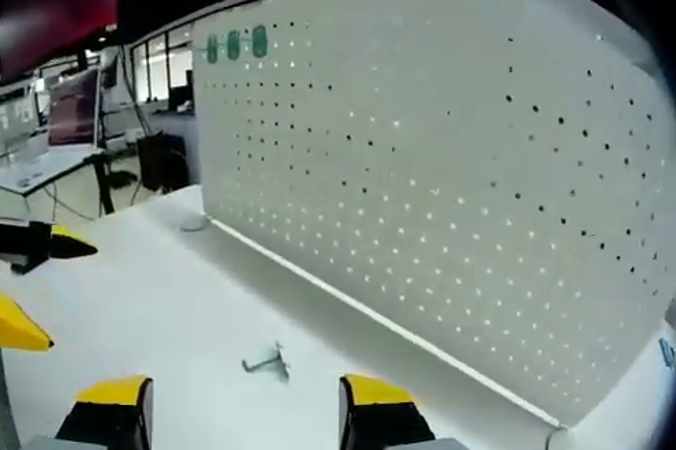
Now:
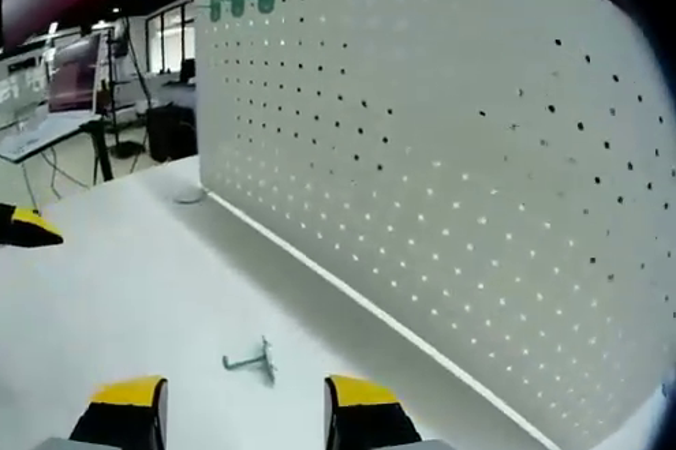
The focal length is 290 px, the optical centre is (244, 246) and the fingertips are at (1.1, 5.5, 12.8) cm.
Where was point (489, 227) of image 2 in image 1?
[466, 232]
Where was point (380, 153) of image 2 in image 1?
[364, 178]
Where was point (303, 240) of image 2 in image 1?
[302, 257]
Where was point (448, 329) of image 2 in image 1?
[434, 321]
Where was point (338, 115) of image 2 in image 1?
[327, 147]
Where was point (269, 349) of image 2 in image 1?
[282, 351]
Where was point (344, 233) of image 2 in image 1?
[338, 249]
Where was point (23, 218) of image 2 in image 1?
[61, 233]
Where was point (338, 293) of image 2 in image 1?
[334, 300]
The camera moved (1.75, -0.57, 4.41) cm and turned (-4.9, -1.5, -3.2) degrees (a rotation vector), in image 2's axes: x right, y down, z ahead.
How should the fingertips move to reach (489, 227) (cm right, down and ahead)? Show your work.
Match in image 1: (466, 232)
Lens distortion: too large to triangulate
Depth by eye ≈ 16.0 cm
Right of the camera ≈ 18.5 cm
Down from the camera ≈ -1.5 cm
Offset = (right, down, depth) - fingertips = (18.5, -1.5, 16.0) - (1.1, 5.5, 12.8) = (17.4, -7.0, 3.2) cm
Between the fingers? no
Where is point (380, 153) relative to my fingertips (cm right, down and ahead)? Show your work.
Match in image 1: (364, 178)
Lens distortion: too large to triangulate
Depth by eye ≈ 22.1 cm
Right of the camera ≈ 11.7 cm
Down from the camera ≈ -8.1 cm
Offset = (right, down, depth) - fingertips = (11.7, -8.1, 22.1) - (1.1, 5.5, 12.8) = (10.6, -13.6, 9.3) cm
Between the fingers? no
